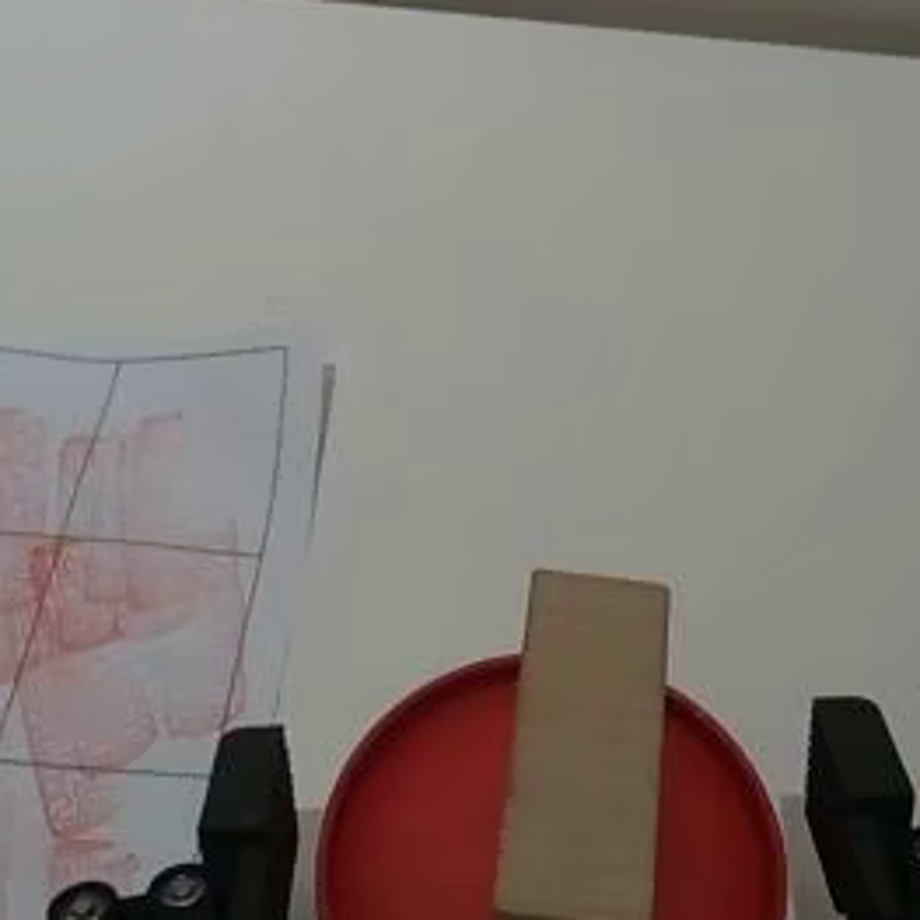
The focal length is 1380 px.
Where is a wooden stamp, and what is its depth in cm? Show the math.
Pixel: (585, 774)
Edges: (509, 783), (659, 798)
Size in pixels = √((659 − 509)² + (798 − 783)²) = 151 px
Actual size ≈ 1.8 cm
Depth = focal length × actual size ÷ size in pixels = 1380 × 1.8 ÷ 151 = 16.5 cm
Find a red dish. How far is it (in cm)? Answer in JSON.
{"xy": [397, 879], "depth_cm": 19.1}
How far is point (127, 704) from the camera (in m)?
0.215
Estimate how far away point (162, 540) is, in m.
0.231
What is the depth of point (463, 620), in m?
0.226
